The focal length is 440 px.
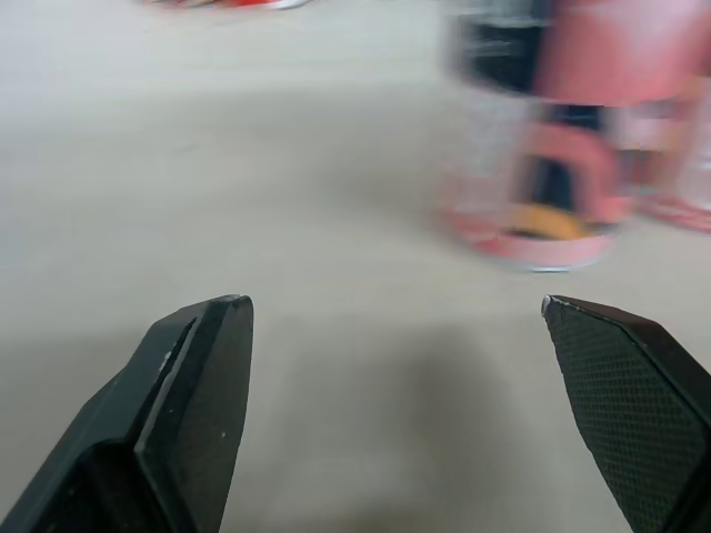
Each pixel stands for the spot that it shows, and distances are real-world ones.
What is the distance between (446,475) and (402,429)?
1.4 centimetres

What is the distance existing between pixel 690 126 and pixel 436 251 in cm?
10.6

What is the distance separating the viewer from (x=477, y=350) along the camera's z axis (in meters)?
0.113

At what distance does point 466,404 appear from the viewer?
0.333ft

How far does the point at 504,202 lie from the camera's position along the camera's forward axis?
0.141 m

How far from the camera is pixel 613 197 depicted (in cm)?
13.3

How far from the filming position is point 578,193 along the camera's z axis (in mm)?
131

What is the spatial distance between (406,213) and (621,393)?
0.098m

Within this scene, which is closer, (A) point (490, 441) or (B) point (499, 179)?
(A) point (490, 441)

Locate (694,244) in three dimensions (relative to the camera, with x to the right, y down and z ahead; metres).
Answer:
(0.112, -0.008, 0.142)

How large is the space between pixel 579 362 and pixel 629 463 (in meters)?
0.020

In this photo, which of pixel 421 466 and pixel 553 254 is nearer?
pixel 421 466

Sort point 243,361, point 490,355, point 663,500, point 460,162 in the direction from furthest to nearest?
point 460,162
point 490,355
point 243,361
point 663,500

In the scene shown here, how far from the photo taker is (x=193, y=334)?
0.070m

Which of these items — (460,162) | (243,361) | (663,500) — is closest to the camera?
(663,500)

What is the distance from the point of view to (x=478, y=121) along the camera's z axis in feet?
0.441

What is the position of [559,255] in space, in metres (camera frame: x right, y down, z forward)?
(0.065, -0.004, 0.138)

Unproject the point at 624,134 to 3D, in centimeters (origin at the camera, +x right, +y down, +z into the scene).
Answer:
(7.6, -3.8, 12.1)

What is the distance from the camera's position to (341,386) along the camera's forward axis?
10.5 centimetres

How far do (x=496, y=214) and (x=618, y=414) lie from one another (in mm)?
82

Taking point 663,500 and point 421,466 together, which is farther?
point 421,466

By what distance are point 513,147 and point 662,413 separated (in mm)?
88

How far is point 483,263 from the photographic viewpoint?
0.456 feet
